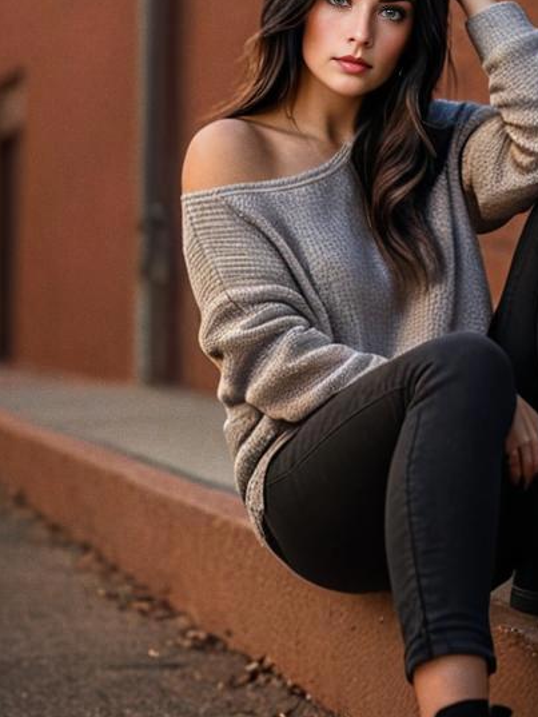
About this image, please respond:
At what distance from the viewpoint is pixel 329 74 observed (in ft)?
7.97

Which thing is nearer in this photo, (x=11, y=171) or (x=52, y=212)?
(x=52, y=212)

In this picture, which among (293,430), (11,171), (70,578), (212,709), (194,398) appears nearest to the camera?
(293,430)

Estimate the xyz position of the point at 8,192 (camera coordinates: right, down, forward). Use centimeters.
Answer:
(-241, -154, 1315)

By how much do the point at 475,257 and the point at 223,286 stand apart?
0.47 meters

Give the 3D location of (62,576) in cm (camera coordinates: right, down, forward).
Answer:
(-59, 62, 409)

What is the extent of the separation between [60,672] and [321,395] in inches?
49.3

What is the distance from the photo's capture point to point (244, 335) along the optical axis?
7.24 feet

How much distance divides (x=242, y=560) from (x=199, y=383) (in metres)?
4.68

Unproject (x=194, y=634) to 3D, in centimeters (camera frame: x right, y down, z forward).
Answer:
(-18, 65, 336)

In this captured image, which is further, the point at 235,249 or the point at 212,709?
the point at 212,709

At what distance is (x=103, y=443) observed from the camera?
492cm

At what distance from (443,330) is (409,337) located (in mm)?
60

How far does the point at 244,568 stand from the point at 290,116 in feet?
3.43

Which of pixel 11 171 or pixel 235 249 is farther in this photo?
pixel 11 171

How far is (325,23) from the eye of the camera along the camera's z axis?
96.1 inches

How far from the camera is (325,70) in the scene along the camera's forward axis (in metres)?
2.43

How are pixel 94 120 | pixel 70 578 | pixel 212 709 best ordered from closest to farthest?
pixel 212 709
pixel 70 578
pixel 94 120

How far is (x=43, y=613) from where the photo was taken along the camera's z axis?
3.65 metres

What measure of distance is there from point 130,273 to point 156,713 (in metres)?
6.30

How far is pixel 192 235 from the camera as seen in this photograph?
7.66ft

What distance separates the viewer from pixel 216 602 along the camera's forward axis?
3285 millimetres

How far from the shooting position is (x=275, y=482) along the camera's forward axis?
225 centimetres
